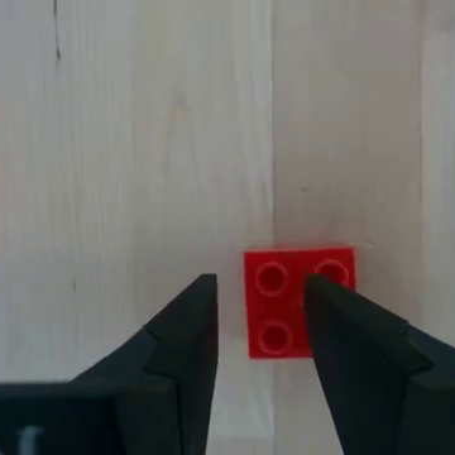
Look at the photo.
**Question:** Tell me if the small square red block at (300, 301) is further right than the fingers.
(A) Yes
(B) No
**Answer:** A

